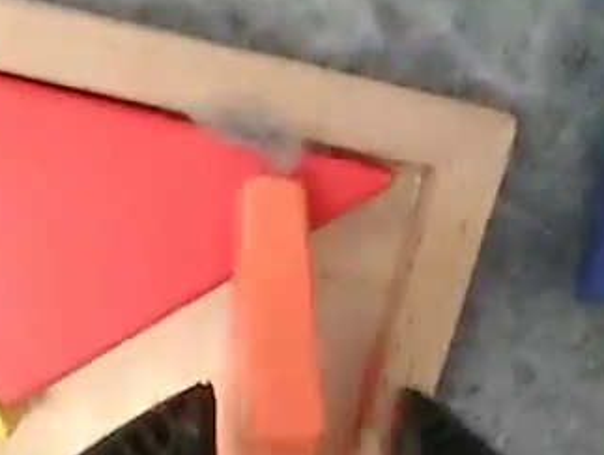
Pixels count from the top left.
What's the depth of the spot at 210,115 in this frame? ~123 mm.
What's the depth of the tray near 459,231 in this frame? ~127 mm.
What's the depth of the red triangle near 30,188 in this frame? ~126 mm.
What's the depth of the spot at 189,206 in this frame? ~126 mm.
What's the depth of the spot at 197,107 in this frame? ~123 mm.
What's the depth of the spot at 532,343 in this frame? ~141 mm.
